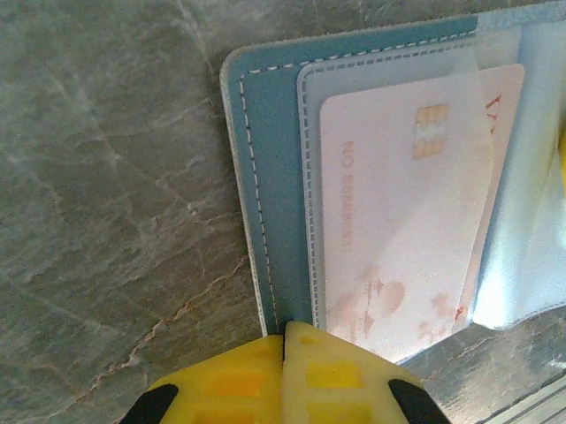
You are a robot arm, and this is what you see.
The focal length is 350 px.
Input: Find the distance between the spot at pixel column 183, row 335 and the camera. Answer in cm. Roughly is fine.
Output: Roughly 8cm.
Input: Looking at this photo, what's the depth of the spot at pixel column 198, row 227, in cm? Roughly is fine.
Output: It's roughly 7cm from the lens.
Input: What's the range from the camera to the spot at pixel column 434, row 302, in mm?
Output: It's 109mm away.
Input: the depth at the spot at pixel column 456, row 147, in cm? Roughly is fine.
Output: Roughly 9cm from the viewpoint.
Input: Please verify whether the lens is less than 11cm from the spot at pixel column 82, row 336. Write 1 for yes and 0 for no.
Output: 1
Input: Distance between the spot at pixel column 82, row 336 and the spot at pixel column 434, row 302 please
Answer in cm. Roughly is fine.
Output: About 10cm apart.
